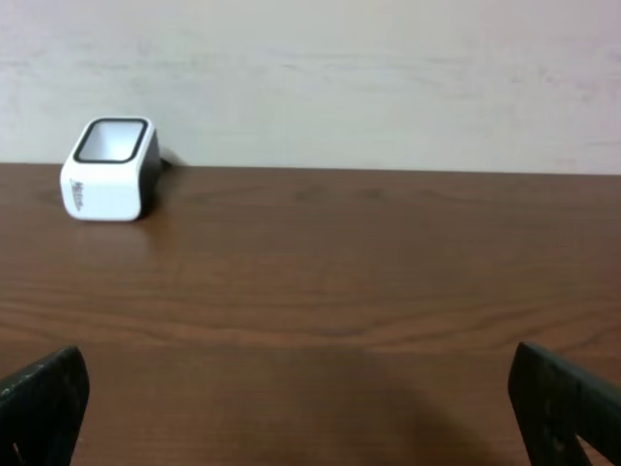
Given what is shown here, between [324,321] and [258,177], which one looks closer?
[324,321]

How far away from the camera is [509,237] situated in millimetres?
456

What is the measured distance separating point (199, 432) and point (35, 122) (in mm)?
525

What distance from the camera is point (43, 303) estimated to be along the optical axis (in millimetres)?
343

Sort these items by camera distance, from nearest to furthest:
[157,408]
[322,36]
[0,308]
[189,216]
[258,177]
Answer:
[157,408], [0,308], [189,216], [322,36], [258,177]

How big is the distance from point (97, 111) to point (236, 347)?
42.6 centimetres

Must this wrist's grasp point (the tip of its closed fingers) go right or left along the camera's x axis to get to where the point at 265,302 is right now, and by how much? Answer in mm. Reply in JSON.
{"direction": "left", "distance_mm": 34}

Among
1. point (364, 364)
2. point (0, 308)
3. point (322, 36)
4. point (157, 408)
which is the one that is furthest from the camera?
point (322, 36)

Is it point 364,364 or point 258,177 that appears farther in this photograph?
point 258,177

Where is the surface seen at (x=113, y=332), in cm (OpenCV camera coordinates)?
(-15.4, 7.7, 31.9)

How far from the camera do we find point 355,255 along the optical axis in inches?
16.47

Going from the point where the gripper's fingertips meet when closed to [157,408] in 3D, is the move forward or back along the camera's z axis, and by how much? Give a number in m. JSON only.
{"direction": "forward", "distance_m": 0.170}

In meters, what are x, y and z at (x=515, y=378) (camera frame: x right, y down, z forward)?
(0.047, 0.033, 0.097)

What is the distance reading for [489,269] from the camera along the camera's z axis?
0.406 meters

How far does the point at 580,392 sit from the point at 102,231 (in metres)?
0.459

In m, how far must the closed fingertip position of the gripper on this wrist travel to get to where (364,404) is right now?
0.199

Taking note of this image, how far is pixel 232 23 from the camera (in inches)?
19.88

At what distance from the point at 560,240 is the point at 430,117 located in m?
0.223

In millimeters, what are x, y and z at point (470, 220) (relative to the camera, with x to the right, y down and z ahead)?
(182, -14, 487)

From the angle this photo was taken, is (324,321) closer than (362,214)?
Yes

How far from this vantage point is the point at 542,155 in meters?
0.596

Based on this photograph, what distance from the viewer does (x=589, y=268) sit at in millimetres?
411

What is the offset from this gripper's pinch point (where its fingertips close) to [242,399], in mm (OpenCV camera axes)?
(-40, 75, 179)

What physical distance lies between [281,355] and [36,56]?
1.663ft

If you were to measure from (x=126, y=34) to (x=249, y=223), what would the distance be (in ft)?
0.949

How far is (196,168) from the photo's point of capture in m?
0.590

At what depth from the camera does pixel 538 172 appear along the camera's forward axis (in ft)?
1.996
